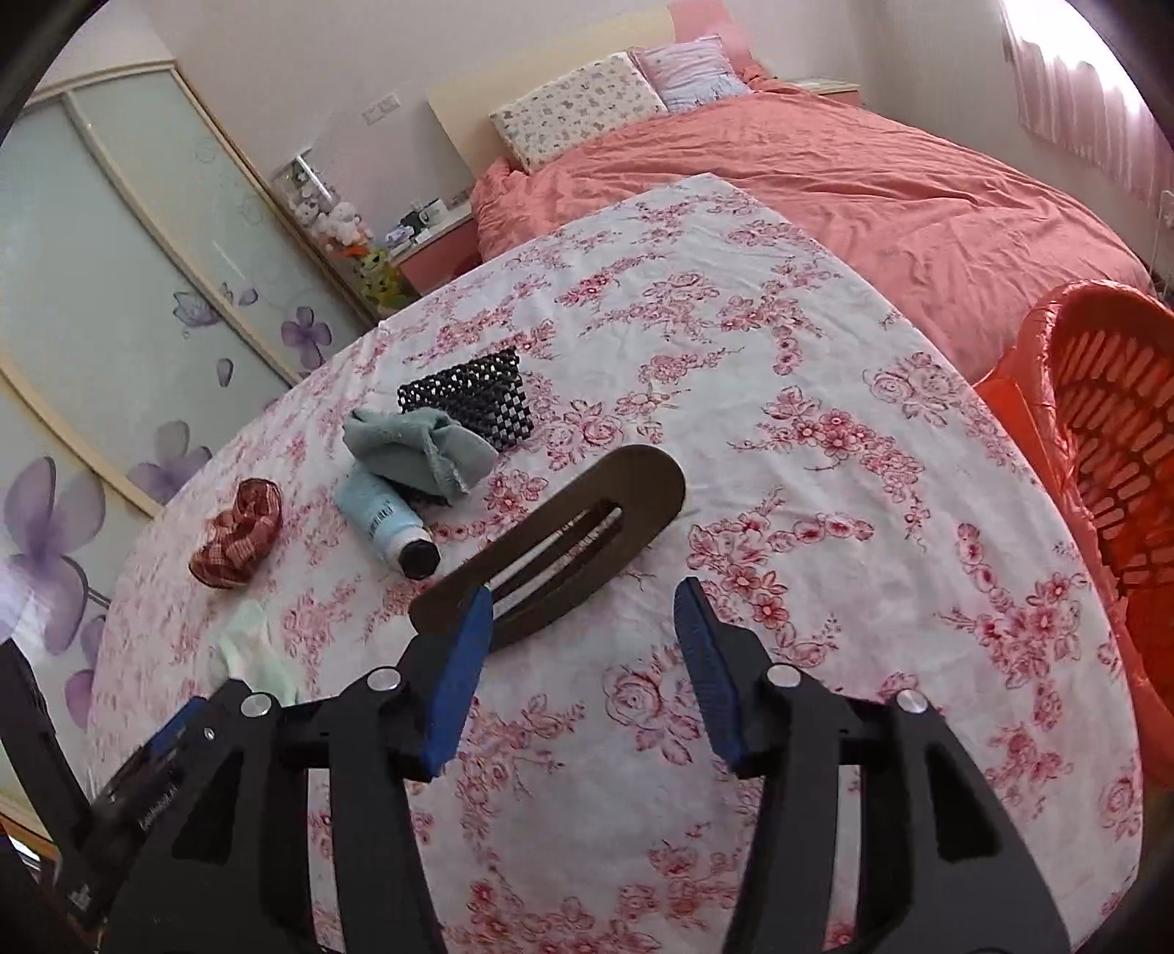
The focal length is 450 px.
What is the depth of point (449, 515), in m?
0.197
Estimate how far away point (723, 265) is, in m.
0.225
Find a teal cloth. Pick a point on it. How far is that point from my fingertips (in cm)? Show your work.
Where the fingertips would meet: pixel (588, 603), depth: about 12.9 cm
Teal cloth: pixel (422, 448), depth: about 18.6 cm
Forward = object depth - fingertip depth = 18.6 - 12.9 = 5.7 cm
Right of the fingertips: about -7.1 cm
Down from the fingertips: about -4.9 cm
Total distance = sqrt(forward^2 + right^2 + down^2) = sqrt(5.7^2 + (-7.1)^2 + (-4.9)^2) = 10.3 cm
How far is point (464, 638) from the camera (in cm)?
9.7
